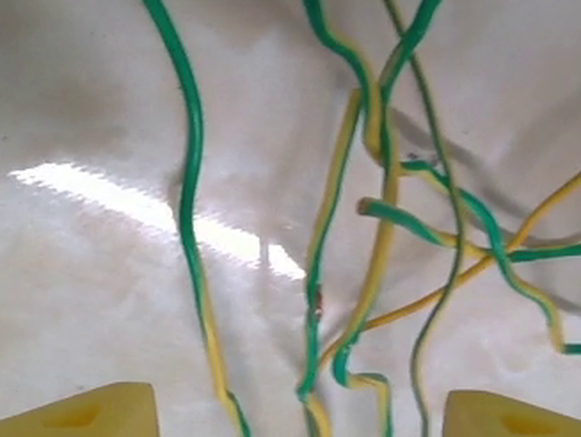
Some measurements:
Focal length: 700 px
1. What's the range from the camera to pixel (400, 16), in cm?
The camera is 12.5 cm from pixel (400, 16).
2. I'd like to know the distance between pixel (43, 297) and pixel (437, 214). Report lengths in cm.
Straight line: 8.3 cm.
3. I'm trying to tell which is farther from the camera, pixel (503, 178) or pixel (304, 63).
The more distant is pixel (503, 178).
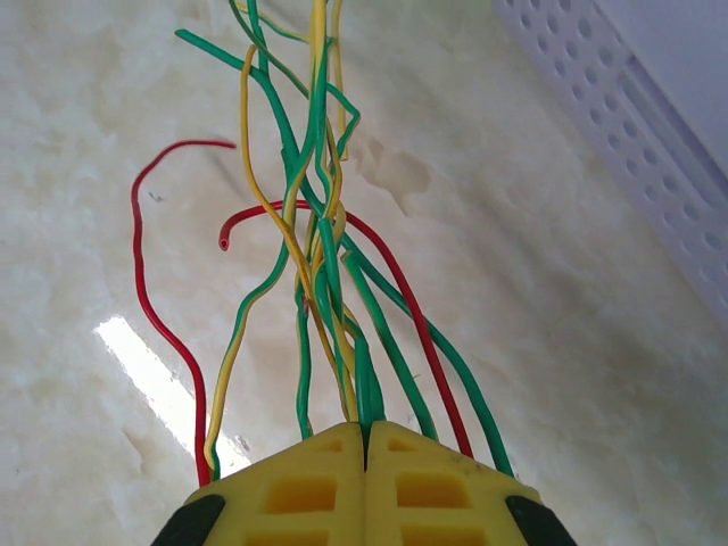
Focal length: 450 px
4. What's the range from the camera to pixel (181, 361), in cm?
The camera is 22.9 cm from pixel (181, 361).
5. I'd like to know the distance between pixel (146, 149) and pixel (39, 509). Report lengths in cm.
Straight line: 19.2 cm.
